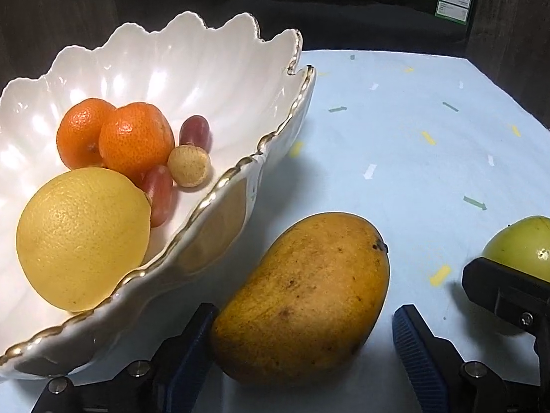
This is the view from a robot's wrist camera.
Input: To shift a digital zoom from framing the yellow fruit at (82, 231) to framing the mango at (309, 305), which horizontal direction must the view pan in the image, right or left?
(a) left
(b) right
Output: (b)
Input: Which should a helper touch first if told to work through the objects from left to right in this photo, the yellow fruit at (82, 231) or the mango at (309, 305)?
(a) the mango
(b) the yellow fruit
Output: (b)
